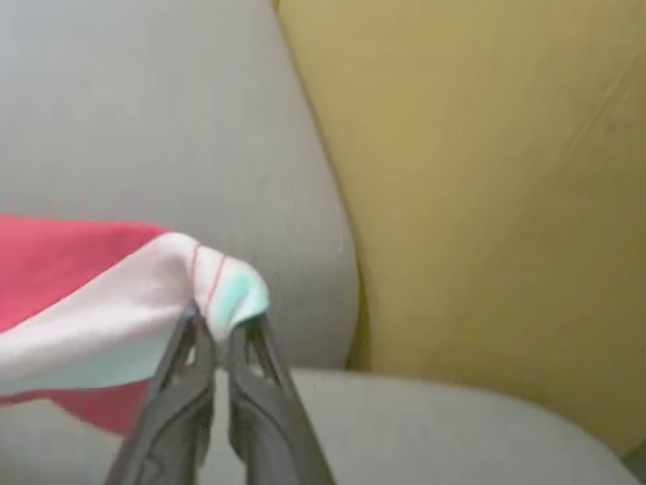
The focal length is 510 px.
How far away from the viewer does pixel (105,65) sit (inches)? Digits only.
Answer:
23.7
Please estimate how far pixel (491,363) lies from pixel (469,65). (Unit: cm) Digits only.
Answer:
23.7
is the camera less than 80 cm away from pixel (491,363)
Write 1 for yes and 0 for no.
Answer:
1
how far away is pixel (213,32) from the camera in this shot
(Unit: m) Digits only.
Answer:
0.819
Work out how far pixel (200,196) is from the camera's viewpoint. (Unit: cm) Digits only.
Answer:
46.0
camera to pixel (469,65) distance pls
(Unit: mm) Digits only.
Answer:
439
